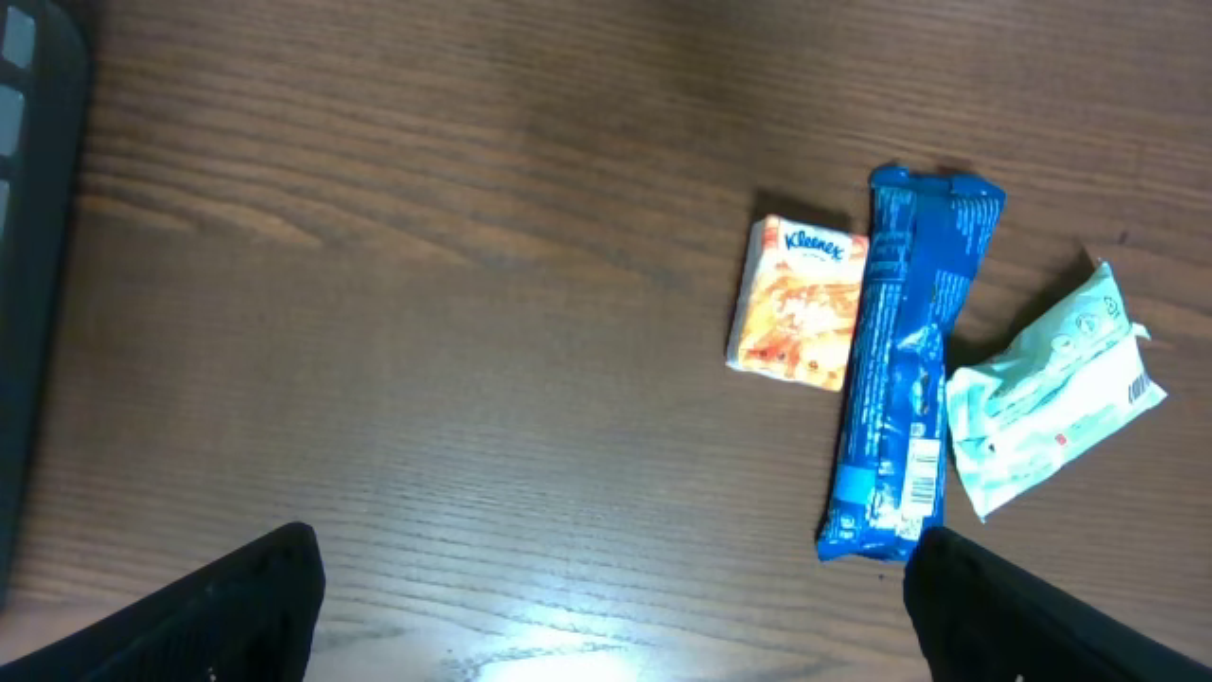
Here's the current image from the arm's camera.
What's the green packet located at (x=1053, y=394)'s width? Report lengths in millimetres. ~60mm
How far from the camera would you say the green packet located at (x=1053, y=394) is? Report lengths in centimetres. ~28.2cm
